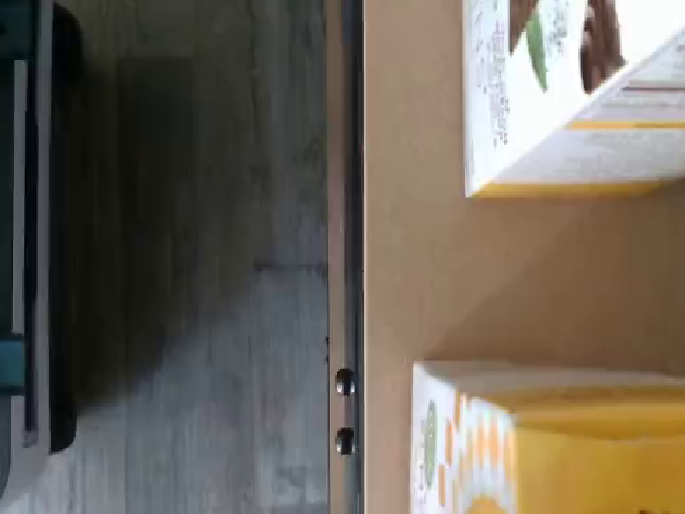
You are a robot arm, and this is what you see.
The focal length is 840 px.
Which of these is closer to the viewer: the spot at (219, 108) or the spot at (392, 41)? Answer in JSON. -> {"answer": "spot at (392, 41)"}
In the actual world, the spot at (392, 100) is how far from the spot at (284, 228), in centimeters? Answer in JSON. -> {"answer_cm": 74.5}
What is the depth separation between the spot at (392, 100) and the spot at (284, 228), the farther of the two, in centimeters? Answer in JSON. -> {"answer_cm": 74.0}
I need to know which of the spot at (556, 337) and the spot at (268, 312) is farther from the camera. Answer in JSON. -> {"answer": "spot at (268, 312)"}
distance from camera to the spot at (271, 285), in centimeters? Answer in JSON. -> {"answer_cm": 98.3}
